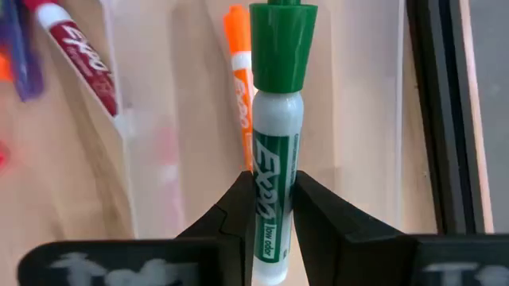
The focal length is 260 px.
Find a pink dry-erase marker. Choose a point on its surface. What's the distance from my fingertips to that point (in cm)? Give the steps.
Where the fingertips would meet: pixel (277, 185), depth ~ 10.9 cm
Pink dry-erase marker: pixel (53, 17), depth ~ 15.9 cm
Ahead = object depth - fingertip depth = 15.9 - 10.9 = 5.0 cm
Right of the fingertips ~ -13.4 cm
Down from the fingertips ~ -9.6 cm
Total distance = sqrt(ahead**2 + right**2 + down**2) = sqrt(5.0**2 + (-13.4)**2 + (-9.6)**2) = 17.2 cm
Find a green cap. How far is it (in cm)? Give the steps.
Location: (283, 19)
Opposite edges: (252, 46), (310, 46)
Size in pixels = 310 - 252 = 58 px
True size ~ 1.6 cm
Depth = focal length * true size / size in pixels = 260 * 1.6 / 58 = 7.2 cm
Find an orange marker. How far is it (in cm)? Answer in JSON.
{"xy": [237, 27], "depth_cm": 15.9}
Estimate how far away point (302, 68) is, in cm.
7.4
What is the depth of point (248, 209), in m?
0.072
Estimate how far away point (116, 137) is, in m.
0.181
